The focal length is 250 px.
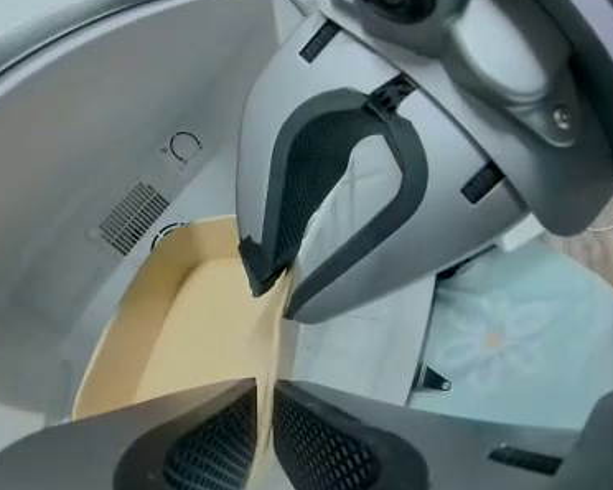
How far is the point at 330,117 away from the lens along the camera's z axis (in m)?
0.098

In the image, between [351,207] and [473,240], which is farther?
[351,207]

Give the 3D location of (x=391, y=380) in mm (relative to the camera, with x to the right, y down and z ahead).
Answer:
(116, 177, 301)

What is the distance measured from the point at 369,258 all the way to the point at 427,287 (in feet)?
1.012

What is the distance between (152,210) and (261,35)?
0.232 metres

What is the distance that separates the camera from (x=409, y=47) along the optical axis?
0.068 m

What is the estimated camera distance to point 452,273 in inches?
15.00

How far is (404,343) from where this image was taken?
325 mm

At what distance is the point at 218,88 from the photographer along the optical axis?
0.876ft

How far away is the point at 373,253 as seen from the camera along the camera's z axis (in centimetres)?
10.3

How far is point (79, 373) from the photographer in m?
0.165

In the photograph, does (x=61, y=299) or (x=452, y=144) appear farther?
(x=61, y=299)

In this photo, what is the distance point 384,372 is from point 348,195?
0.244 metres

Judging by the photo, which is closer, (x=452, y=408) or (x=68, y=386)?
(x=68, y=386)

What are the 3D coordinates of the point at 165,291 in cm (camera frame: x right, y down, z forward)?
(-10.9, 3.6, 17.1)

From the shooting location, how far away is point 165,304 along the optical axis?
169mm

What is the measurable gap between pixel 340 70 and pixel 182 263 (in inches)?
6.86

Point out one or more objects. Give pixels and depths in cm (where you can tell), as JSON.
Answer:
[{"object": "vent grille", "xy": [132, 213], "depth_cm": 24.8}, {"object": "container", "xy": [173, 327]}]
